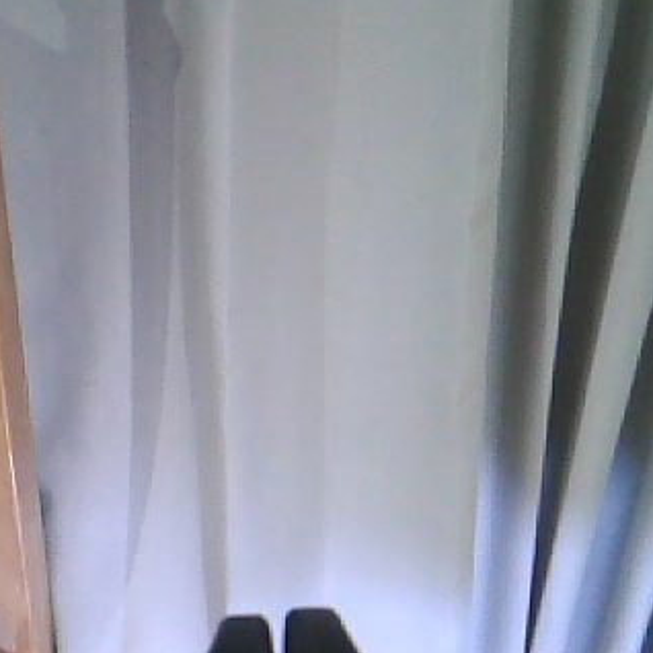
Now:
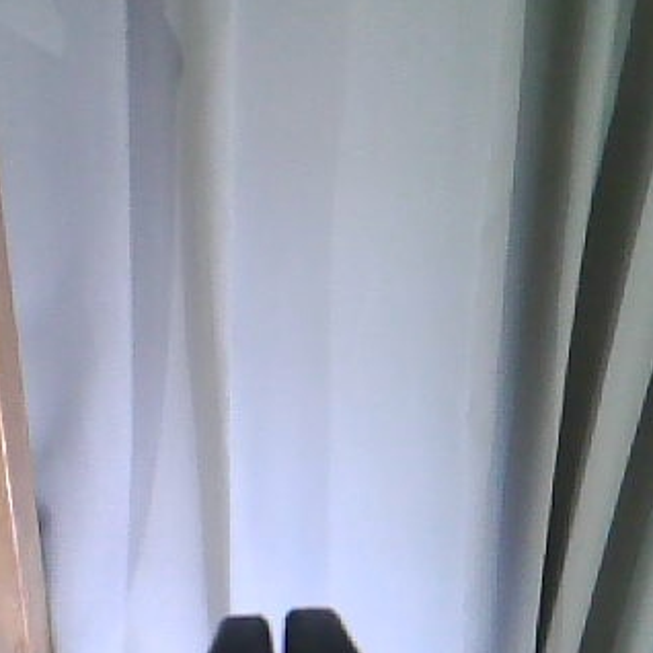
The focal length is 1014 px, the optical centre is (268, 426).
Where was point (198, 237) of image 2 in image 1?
[196, 228]
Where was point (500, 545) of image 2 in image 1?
[491, 531]
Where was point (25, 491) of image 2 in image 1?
[28, 476]
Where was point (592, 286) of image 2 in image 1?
[580, 277]
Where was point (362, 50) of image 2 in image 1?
[355, 46]
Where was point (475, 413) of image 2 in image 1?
[465, 400]
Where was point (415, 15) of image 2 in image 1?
[406, 12]
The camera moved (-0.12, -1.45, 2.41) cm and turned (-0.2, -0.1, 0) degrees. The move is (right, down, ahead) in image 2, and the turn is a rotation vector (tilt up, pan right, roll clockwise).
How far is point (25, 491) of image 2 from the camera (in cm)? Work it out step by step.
Same point in image 1: (28, 476)
Lens distortion: small
Without the rotation = (28, 476) rotated by (0.2, 0.1, 0) degrees = (30, 472)
Shift in y = 472 − 491 = -19 px
Pixels from centre = 472 − 426 = 46 px
Depth = (focal length × move down − pixels from centre × move ahead) / shift = (1014 × (-1.45) − 46 × 2.41) / (-19) = (-1470.3 − 110.86) / (-19) = -1581.16 / (-19) = 83.2 cm
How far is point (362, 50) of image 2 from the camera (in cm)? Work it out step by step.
Same point in image 1: (355, 46)
Lens distortion: small
Without the rotation = (355, 46) rotated by (0.2, 0.1, 0) degrees = (357, 42)
Shift in y = 42 − 50 = -8 px, too small to triangulate
Depth by eye ≈ 77.1 cm
